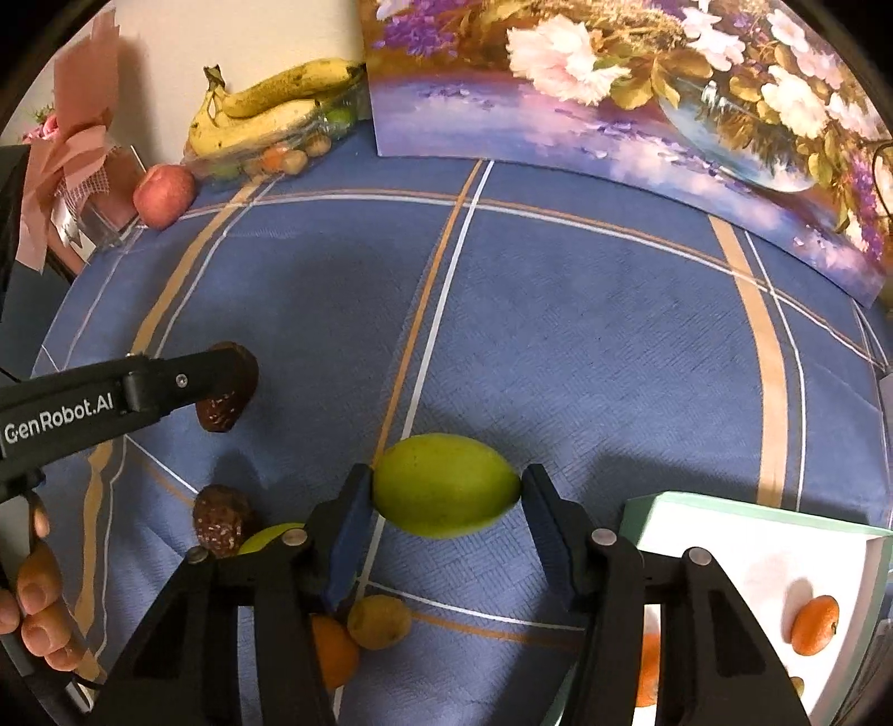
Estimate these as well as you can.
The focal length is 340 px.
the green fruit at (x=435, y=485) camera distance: 10.1 cm
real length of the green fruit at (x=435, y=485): 5.0 cm
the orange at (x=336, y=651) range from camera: 9.7 cm
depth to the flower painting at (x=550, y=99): 17.7 cm
